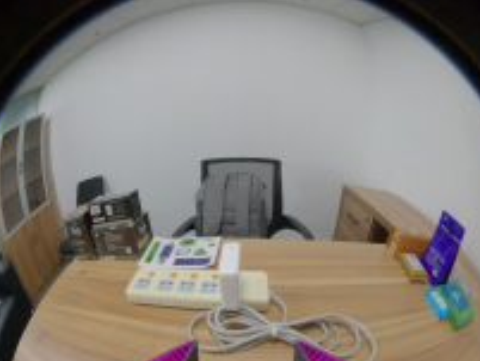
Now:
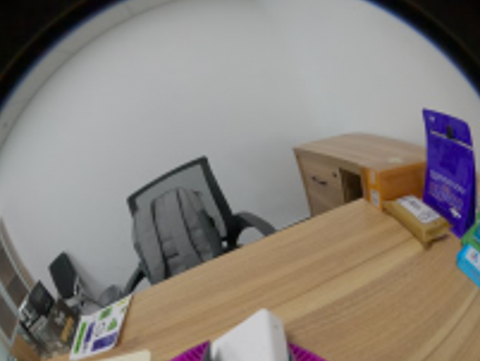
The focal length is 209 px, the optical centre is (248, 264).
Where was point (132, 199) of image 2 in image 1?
[206, 164]
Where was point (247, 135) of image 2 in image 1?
[309, 154]
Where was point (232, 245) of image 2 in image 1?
[269, 235]
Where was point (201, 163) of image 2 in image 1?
[275, 164]
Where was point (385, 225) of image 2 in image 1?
[392, 263]
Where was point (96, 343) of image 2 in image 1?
[180, 260]
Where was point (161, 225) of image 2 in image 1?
[229, 197]
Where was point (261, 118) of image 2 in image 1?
[326, 146]
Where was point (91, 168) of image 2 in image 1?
[168, 115]
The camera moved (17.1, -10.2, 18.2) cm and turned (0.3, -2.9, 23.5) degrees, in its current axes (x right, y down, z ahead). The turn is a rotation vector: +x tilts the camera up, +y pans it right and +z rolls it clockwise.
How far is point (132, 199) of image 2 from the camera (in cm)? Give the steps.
Same point in image 1: (206, 164)
Lens distortion: too large to triangulate
Depth ≈ 80.1 cm
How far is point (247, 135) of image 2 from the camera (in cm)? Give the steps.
Same point in image 1: (309, 154)
Lens distortion: too large to triangulate
Depth ≈ 119.1 cm
